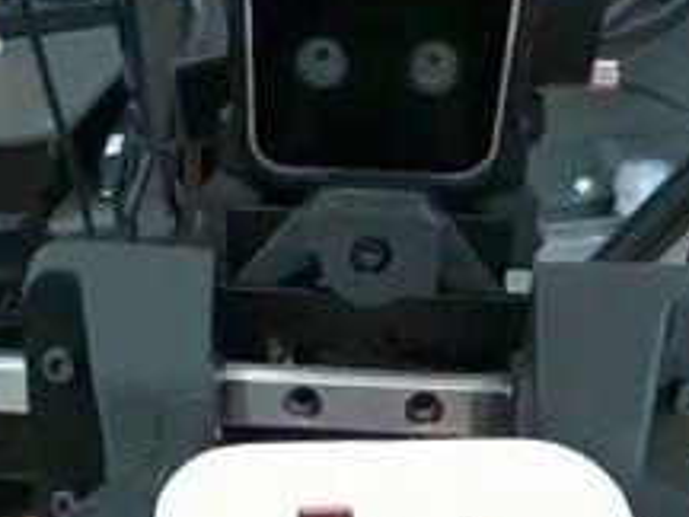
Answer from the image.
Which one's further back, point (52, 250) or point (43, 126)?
Point (43, 126)

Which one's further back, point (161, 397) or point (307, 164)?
Point (307, 164)

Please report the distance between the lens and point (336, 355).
178 millimetres

